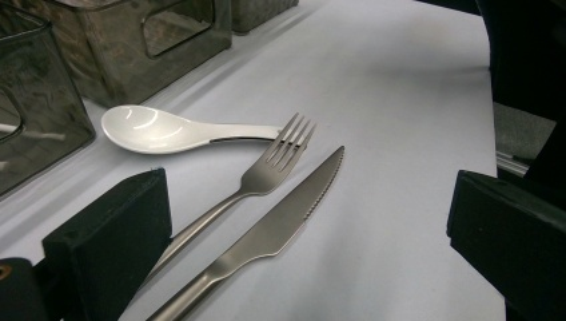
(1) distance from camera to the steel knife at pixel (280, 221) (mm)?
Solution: approx. 170 mm
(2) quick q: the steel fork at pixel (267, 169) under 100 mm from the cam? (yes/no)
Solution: no
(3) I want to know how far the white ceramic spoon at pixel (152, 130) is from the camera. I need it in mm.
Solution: approx. 199 mm
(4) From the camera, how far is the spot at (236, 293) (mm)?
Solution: approx. 142 mm
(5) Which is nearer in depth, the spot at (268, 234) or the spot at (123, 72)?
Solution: the spot at (268, 234)
